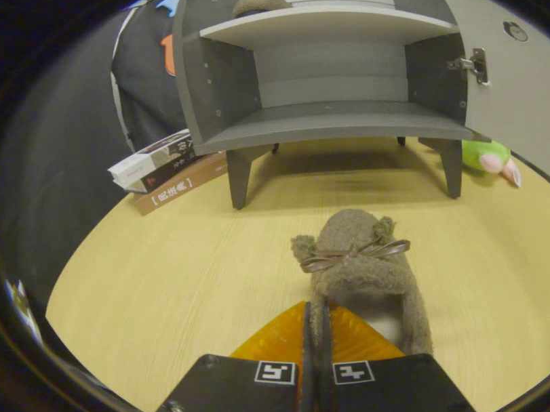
I'd like the distance from the camera to point (395, 333). A rough figure will do. Answer: 12 centimetres, roughly.
How far do you reckon point (395, 333) is from point (263, 353)? A rough figure will do. Answer: Around 10 centimetres.
Distance between point (203, 329) and point (152, 294) please
A rough figure will do. Answer: roughly 10 centimetres
